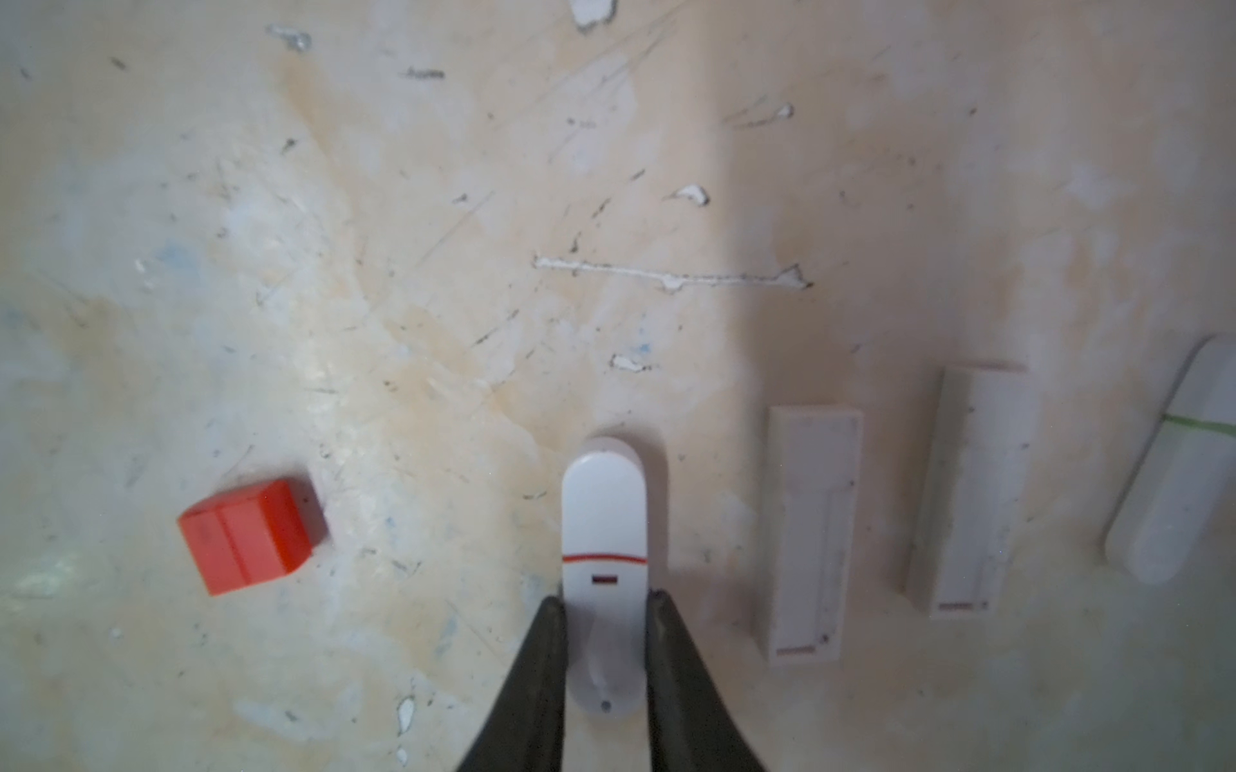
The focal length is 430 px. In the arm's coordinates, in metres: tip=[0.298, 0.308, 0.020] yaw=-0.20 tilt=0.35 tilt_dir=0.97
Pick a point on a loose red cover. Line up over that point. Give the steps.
Loose red cover: pixel (251, 534)
Spot straight below the gripper: (605, 617)
Error right in the image ≈ -0.069 m
Error up in the image ≈ 0.022 m
Image right, in the arm's axes = (cos(yaw), sin(yaw)) = (cos(-0.20), sin(-0.20)) = (0.980, -0.199)
Image up, in the arm's axes = (-sin(yaw), cos(yaw)) = (0.199, 0.980)
Move = error right × image right + error up × image up = -0.069 × (0.980, -0.199) + 0.022 × (0.199, 0.980) = (-0.063, 0.035) m
Goal = tip + move = (0.298, 0.308) + (-0.063, 0.035) = (0.235, 0.343) m
Length of the move = √((-0.063)² + 0.035²) = 0.072 m
Lined up before the move (within 0.02 m)? 0.072 ≥ 0.02, so no
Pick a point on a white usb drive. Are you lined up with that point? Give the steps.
White usb drive: pixel (606, 520)
Spot straight below the gripper: (605, 617)
Error right in the image ≈ -0.002 m
Error up in the image ≈ 0.023 m
Image right, in the arm's axes = (cos(yaw), sin(yaw)) = (cos(-0.20), sin(-0.20)) = (0.980, -0.199)
Image up, in the arm's axes = (-sin(yaw), cos(yaw)) = (0.199, 0.980)
Move = error right × image right + error up × image up = -0.002 × (0.980, -0.199) + 0.023 × (0.199, 0.980) = (0.003, 0.023) m
Goal = tip + move = (0.298, 0.308) + (0.003, 0.023) = (0.301, 0.331) m
Length of the move = √(0.003² + 0.023²) = 0.023 m
Lined up (within 0.02 m)? 0.023 ≥ 0.02, so no
